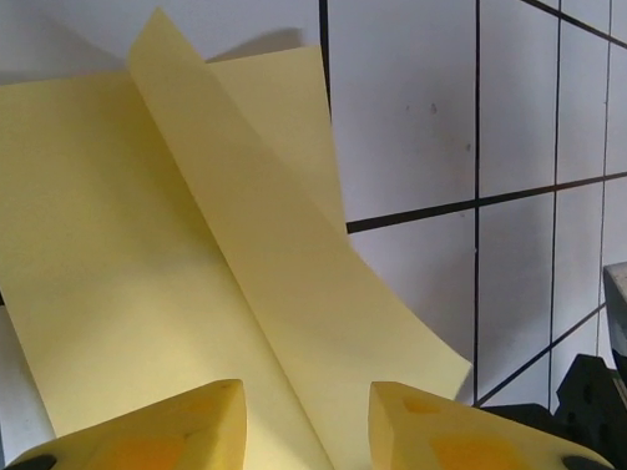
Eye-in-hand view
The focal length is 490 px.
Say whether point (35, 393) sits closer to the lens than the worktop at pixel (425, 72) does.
yes
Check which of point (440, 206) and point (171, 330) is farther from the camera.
point (440, 206)
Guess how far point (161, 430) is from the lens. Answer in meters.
0.072 meters
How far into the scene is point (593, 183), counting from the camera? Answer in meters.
0.354 meters
